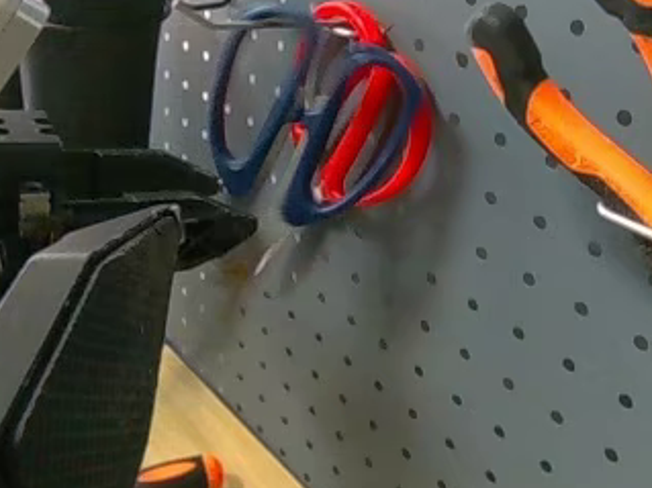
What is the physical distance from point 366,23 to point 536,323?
139 millimetres

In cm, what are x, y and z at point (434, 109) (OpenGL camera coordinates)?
(4.3, 5.4, -31.6)

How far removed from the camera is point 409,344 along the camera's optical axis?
36.6 cm

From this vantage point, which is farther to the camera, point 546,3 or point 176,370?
point 176,370

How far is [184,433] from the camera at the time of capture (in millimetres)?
515

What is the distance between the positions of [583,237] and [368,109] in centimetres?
10.6

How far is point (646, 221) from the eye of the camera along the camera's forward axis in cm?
21.9

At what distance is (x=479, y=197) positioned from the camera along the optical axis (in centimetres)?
30.8

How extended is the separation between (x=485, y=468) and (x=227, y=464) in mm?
196

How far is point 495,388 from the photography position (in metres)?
0.329

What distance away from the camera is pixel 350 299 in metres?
0.394

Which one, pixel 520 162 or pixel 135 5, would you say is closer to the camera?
pixel 520 162

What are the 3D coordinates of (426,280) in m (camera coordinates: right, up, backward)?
(0.043, -0.015, -0.345)

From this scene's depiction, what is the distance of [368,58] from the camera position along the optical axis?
0.321 metres

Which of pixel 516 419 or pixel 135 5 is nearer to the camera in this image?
pixel 516 419

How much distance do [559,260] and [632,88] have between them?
70 millimetres

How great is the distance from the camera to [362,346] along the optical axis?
0.395m

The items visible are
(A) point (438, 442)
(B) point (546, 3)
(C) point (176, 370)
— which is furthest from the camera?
(C) point (176, 370)

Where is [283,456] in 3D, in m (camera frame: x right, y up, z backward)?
(-0.024, -0.123, -0.488)

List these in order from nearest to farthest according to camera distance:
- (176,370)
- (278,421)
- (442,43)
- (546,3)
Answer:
(546,3) < (442,43) < (278,421) < (176,370)

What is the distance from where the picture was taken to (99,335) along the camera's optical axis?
8.1cm

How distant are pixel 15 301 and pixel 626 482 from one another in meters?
0.262

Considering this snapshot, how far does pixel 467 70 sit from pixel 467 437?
157mm
